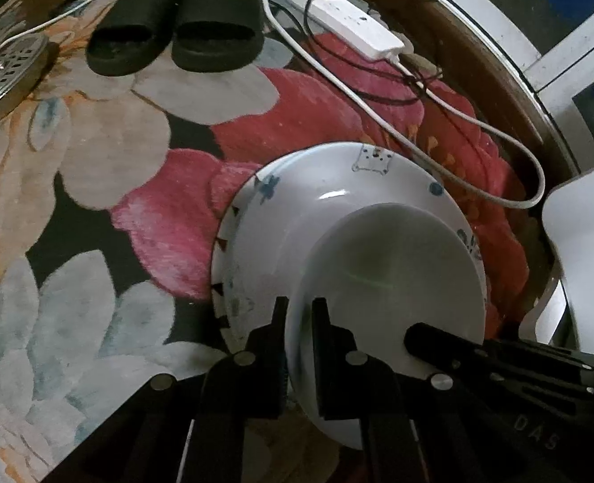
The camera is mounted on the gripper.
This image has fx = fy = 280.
Tell me: the white power strip or the point at (202, 330), which is nearer the camera? Tell me briefly. If something is missing from the image, reply 'None'.

Going with the point at (202, 330).

Is the point at (311, 160) less than 30 cm away from where the picture was taken?

Yes

How far from the camera would you say the point at (514, 134) is? Roughly is fine. Tell me briefly.

It's roughly 33 cm from the lens.

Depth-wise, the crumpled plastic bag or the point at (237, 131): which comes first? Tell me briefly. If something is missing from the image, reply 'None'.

None

